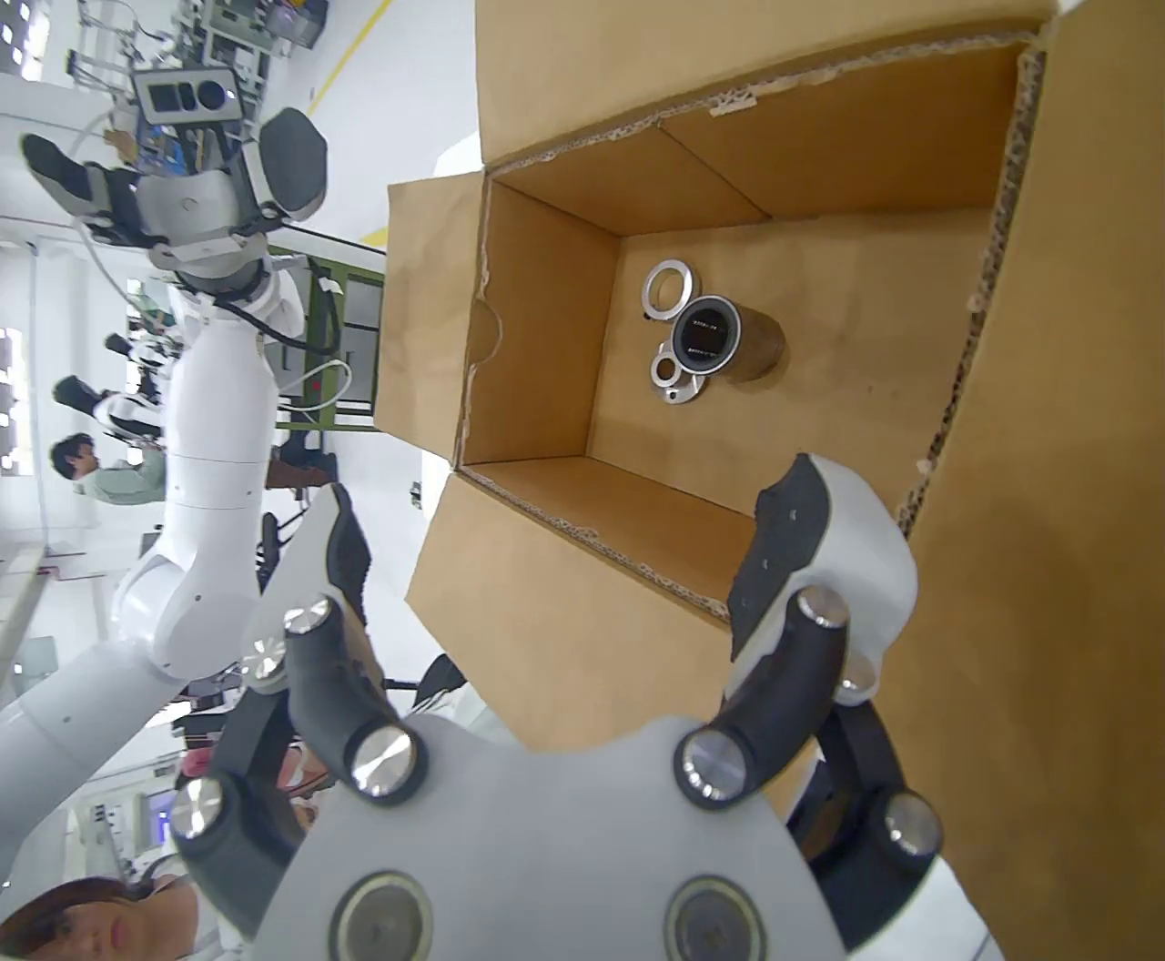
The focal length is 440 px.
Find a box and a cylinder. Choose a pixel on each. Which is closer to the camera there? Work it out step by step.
Box: pixel (839, 168), depth: about 21.3 cm
Cylinder: pixel (725, 338), depth: about 27.8 cm
Depths: 21.3 < 27.8
Answer: box
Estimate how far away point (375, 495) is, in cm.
254.1
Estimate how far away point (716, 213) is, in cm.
30.6
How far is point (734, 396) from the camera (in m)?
0.340
